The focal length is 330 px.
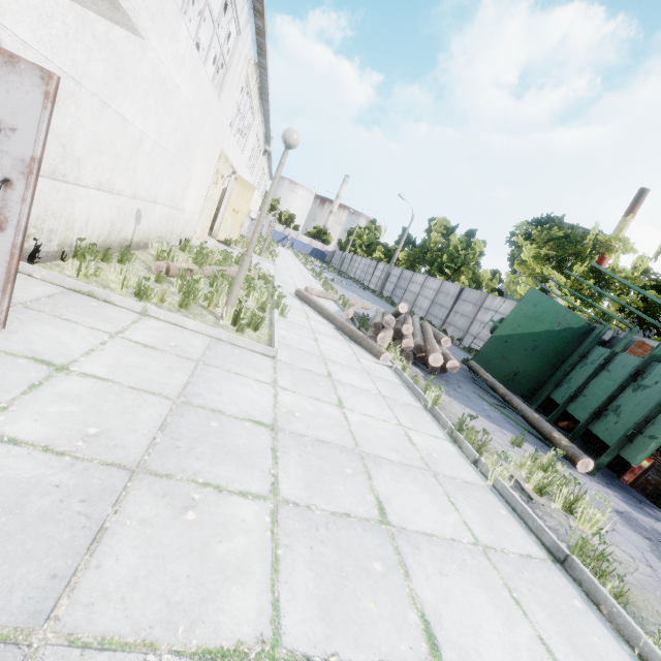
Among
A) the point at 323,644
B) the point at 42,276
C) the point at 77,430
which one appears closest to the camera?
the point at 323,644

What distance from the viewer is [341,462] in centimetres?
340

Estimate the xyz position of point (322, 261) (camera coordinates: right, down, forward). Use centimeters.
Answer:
(-152, -1344, 6469)

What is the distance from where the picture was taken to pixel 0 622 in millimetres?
1336

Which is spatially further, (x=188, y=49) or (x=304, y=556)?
(x=188, y=49)

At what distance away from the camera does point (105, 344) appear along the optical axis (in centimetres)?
365

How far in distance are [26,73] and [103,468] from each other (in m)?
2.95

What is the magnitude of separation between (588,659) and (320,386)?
368 centimetres

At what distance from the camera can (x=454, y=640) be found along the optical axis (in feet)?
6.81

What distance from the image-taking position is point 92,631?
56.0 inches

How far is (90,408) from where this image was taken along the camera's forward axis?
8.69 feet

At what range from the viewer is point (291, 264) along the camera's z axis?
26953 mm

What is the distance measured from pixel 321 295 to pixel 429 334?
5925mm

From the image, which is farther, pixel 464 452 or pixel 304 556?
pixel 464 452

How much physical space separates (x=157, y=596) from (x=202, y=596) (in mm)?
221

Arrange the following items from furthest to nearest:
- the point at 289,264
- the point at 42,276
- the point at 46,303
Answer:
the point at 289,264, the point at 42,276, the point at 46,303

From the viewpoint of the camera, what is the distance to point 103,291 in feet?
15.3

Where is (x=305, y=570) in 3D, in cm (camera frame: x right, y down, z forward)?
(-16, 153, 210)

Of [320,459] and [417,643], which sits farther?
[320,459]

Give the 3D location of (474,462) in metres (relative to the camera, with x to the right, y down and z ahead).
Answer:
(2.05, 1.88, 4.71)

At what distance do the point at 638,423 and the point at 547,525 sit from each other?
3985 mm

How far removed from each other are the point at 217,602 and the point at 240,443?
1364 millimetres

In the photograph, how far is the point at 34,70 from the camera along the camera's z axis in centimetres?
247
